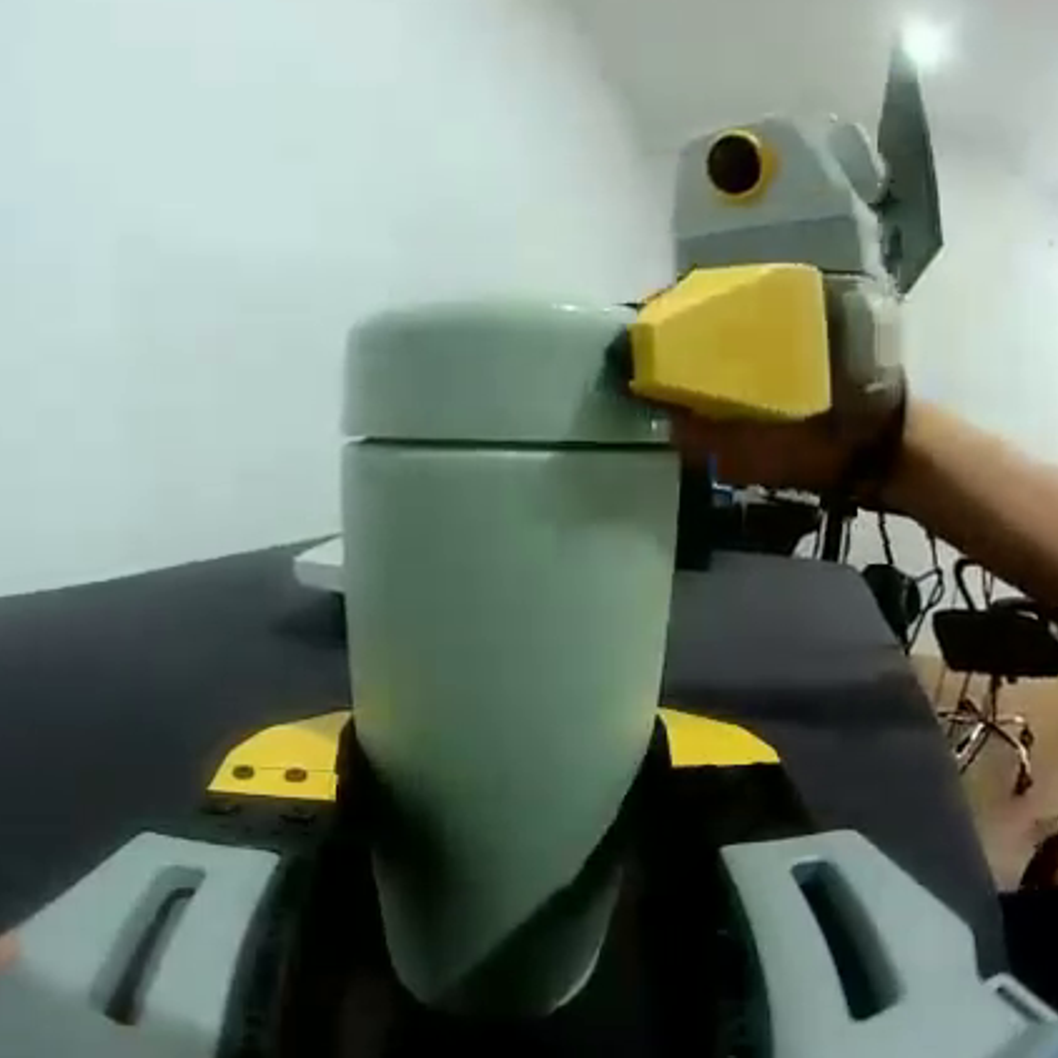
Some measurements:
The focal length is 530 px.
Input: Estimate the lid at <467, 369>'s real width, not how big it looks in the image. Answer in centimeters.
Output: 2.0 cm
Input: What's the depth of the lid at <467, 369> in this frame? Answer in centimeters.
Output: 7.2 cm
